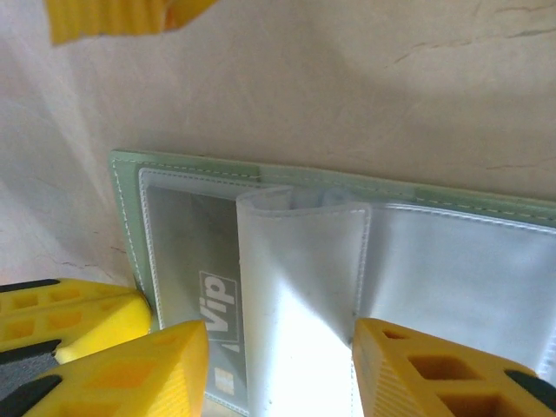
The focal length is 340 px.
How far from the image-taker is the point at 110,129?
0.125 meters

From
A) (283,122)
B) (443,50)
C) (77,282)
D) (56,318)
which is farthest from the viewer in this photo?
(77,282)

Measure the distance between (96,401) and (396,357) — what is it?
5.6 cm

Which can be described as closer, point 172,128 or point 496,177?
point 496,177

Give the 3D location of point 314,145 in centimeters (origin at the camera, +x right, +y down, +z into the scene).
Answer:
(1.1, -1.8, 9.4)

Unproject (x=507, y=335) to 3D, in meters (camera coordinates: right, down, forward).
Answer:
(0.055, 0.030, 0.079)

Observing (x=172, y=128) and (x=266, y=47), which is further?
(x=172, y=128)

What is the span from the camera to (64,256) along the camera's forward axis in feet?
0.545

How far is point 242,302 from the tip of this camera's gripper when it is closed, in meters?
0.017

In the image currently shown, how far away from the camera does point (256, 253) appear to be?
9.0 centimetres

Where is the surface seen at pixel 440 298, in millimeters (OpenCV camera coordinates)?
(41, 22, 83)

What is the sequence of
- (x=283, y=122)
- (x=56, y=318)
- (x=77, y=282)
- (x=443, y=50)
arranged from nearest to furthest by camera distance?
(x=443, y=50) → (x=283, y=122) → (x=56, y=318) → (x=77, y=282)

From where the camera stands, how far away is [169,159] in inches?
4.48

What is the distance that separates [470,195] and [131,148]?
109mm

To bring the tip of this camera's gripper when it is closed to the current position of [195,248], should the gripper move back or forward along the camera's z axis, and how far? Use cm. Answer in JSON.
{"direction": "forward", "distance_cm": 2.1}

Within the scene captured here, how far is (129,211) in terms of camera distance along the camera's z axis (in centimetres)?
12.3

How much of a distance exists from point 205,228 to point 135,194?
30mm

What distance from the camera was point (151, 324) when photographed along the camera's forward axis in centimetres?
13.9

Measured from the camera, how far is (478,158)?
78 mm

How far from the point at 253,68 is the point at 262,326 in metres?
0.073

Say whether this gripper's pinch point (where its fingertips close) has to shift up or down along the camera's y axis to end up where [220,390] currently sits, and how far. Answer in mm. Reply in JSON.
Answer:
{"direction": "down", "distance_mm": 36}

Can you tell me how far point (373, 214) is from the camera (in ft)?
0.277

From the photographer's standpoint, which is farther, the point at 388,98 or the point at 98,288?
the point at 98,288

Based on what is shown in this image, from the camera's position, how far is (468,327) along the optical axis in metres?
0.082

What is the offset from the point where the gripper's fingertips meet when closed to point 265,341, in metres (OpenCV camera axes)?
(-0.004, 0.004, 0.007)

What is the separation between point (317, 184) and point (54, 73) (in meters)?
0.112

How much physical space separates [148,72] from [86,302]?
8.6 cm
